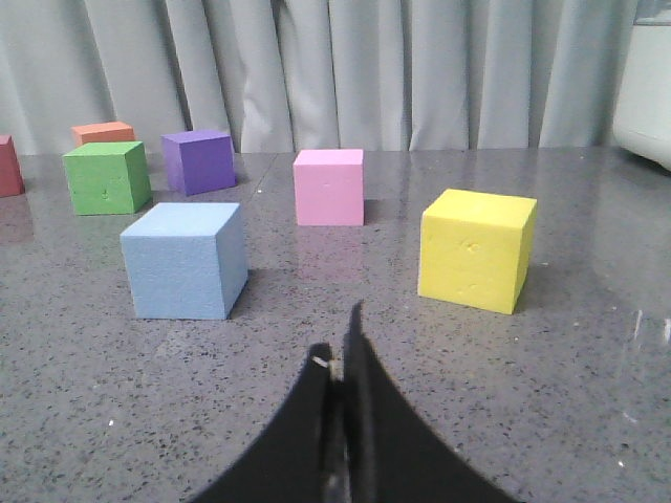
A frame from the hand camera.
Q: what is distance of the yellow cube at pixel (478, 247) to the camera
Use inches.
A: The depth is 12.6 inches.
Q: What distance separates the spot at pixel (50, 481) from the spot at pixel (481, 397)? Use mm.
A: It comes to 195 millimetres.
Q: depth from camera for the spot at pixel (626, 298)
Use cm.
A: The camera is 34.2 centimetres from the spot at pixel (626, 298).
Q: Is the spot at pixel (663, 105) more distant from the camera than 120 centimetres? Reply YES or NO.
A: NO
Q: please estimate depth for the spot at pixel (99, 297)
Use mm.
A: Somewhere near 364 millimetres.
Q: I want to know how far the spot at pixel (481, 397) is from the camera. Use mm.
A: Close to 255 millimetres.
